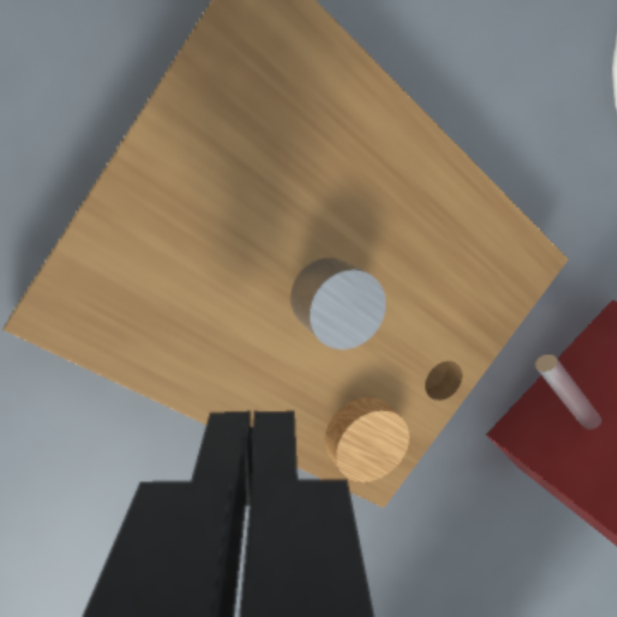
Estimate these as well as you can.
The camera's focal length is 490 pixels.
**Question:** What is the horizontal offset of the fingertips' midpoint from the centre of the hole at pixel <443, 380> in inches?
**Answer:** 4

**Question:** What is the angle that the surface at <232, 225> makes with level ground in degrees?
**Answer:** 0

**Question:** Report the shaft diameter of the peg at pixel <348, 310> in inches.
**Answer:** 1

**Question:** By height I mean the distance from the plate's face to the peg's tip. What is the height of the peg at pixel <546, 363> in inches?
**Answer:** 2

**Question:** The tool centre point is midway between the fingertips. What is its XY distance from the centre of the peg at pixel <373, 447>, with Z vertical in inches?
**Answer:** 3

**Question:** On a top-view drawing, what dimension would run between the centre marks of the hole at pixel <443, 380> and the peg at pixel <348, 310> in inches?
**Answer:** 3

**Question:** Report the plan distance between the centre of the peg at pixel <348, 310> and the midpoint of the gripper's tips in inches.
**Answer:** 2

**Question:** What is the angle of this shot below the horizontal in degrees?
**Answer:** 62

